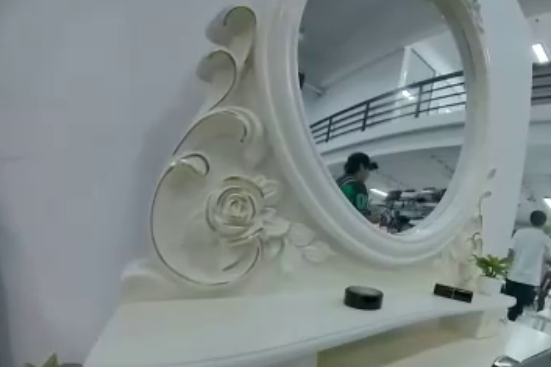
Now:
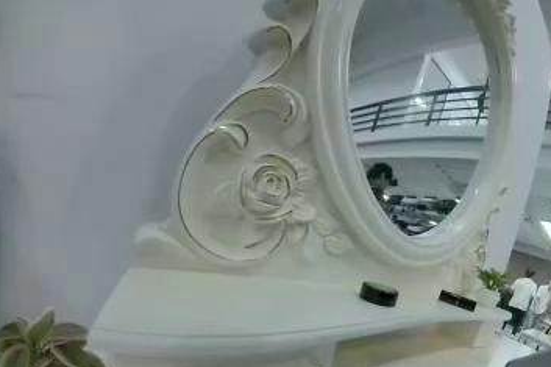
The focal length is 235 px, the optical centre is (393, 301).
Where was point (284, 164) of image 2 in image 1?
[248, 184]
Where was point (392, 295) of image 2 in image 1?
[377, 298]
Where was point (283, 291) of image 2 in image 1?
[263, 307]
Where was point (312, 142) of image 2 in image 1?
[274, 158]
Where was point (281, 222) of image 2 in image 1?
[255, 240]
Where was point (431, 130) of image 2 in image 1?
[421, 121]
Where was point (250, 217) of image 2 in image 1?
[223, 241]
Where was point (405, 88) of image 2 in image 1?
[390, 83]
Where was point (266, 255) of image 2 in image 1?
[243, 274]
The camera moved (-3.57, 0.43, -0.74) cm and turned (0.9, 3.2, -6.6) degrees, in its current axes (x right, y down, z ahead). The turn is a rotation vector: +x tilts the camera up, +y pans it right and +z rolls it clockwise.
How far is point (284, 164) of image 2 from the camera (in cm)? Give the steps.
Match in image 1: (248, 184)
Lens distortion: too large to triangulate
Depth ≈ 20.7 cm
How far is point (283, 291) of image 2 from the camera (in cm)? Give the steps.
Match in image 1: (263, 307)
Lens distortion: too large to triangulate
Depth ≈ 22.9 cm
